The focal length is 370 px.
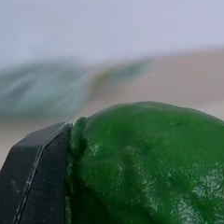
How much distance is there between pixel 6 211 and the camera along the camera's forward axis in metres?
0.064

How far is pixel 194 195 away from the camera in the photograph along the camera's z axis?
0.074 meters

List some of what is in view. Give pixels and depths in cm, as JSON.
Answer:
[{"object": "green fruit", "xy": [171, 207], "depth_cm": 7.3}]

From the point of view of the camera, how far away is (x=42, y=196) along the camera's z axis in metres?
0.074

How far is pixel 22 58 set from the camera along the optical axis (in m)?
0.505

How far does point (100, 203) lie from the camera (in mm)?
80

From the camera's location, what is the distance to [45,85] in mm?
443

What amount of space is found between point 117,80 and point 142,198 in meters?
0.425

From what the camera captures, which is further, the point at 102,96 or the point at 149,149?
the point at 102,96

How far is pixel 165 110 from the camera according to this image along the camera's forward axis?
0.093m

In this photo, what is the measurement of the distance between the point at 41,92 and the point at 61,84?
1.07 inches

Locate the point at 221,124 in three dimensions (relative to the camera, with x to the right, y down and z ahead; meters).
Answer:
(0.027, 0.003, 0.090)

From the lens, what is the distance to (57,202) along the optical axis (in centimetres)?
8.3

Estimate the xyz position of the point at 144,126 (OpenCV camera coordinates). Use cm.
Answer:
(0.8, 0.3, 8.7)

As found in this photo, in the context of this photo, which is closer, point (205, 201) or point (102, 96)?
point (205, 201)

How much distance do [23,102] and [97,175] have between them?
1.124 feet
